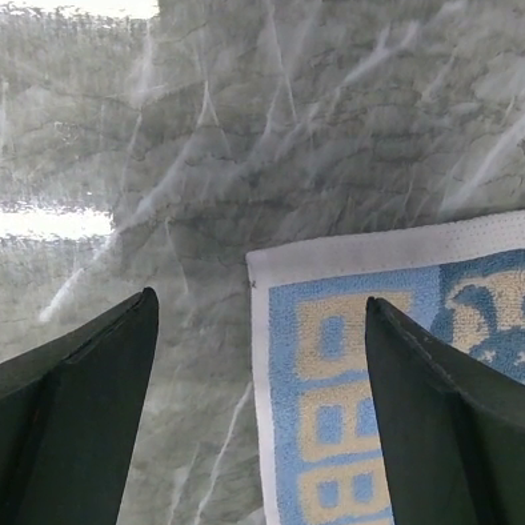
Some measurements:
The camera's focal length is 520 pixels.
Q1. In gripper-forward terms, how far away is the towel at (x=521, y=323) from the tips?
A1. Approx. 26 mm

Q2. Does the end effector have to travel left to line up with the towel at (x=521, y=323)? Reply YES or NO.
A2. NO

